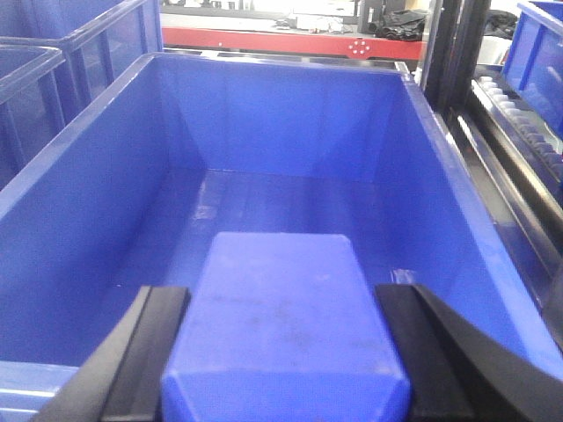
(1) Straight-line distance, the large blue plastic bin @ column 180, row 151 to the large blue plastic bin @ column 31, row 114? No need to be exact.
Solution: As the crow flies, the large blue plastic bin @ column 180, row 151 to the large blue plastic bin @ column 31, row 114 is 19 centimetres.
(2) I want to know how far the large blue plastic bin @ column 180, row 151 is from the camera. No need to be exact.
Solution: From the lens, the large blue plastic bin @ column 180, row 151 is about 65 centimetres away.
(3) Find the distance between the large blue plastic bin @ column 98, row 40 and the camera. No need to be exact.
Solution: The image puts the large blue plastic bin @ column 98, row 40 at a depth of 70 centimetres.
